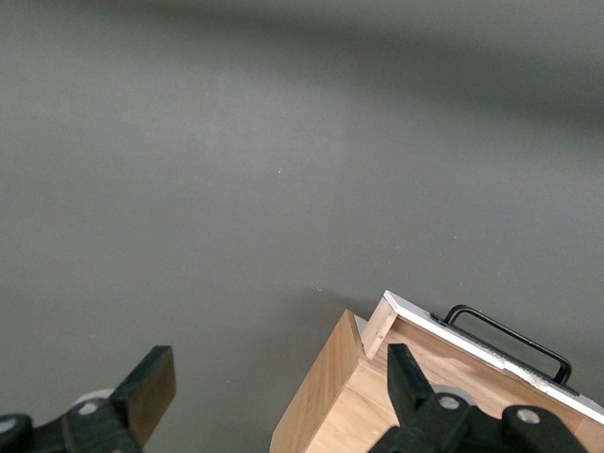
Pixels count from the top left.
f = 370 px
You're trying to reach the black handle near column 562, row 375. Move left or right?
right
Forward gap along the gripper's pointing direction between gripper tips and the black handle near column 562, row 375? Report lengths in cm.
around 27.3 centimetres
